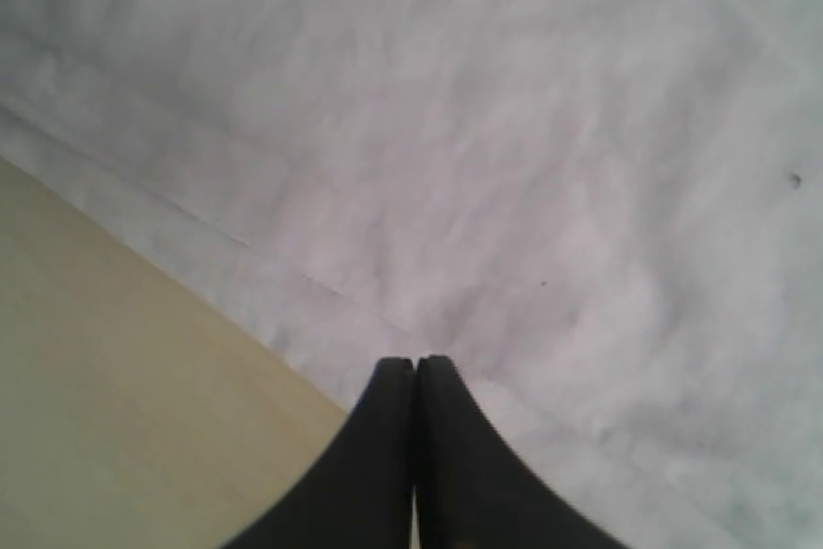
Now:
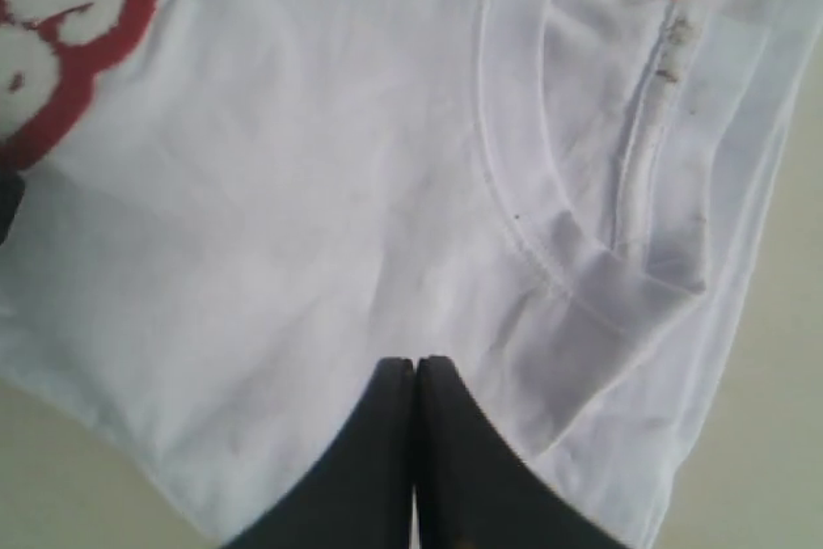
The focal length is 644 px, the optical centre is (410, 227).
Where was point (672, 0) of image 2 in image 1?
out of view
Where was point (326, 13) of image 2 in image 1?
out of view
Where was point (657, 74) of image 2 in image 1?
out of view
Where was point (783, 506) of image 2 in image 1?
out of view
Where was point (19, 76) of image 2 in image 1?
out of view
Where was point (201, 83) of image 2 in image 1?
out of view
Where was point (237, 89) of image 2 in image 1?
out of view
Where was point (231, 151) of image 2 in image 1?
out of view
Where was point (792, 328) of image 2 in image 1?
out of view
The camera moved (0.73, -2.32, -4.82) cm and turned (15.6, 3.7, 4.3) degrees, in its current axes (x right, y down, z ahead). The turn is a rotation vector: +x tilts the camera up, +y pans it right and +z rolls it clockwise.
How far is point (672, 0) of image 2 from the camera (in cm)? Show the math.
Same point in image 1: out of view, so can't triangulate
Depth ≈ 20.8 cm
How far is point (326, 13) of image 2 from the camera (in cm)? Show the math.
Same point in image 1: out of view, so can't triangulate
Depth ≈ 21.8 cm
